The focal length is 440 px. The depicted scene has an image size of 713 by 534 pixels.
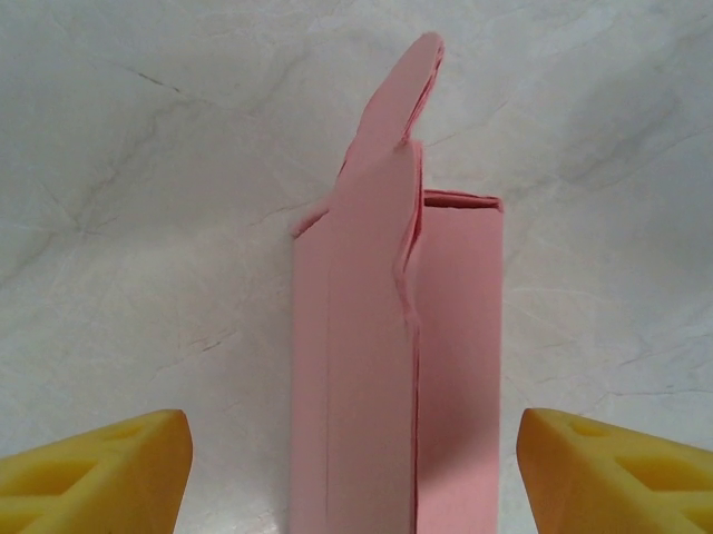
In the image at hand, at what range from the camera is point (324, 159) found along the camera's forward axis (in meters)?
0.200

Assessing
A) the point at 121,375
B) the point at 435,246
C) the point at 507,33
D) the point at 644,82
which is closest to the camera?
the point at 435,246

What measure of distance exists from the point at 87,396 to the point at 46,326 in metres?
0.032

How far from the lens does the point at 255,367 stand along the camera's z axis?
7.53 inches

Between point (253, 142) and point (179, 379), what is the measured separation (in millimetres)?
107

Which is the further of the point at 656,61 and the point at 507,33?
the point at 656,61

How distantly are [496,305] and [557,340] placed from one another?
5.89 inches

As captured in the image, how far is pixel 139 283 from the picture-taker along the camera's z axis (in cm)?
18.0

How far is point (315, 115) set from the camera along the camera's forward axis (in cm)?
19.9

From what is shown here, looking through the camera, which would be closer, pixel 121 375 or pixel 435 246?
pixel 435 246

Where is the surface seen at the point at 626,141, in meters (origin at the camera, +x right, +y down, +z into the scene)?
(0.154, -0.071, 0.242)

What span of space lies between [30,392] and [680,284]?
12.92 inches

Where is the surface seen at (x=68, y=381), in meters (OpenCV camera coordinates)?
(-0.113, 0.045, 0.173)

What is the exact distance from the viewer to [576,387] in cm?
23.2

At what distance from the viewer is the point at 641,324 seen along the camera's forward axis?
243mm

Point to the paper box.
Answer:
(397, 367)

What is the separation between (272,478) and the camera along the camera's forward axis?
7.58 inches

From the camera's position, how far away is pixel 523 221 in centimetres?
22.5
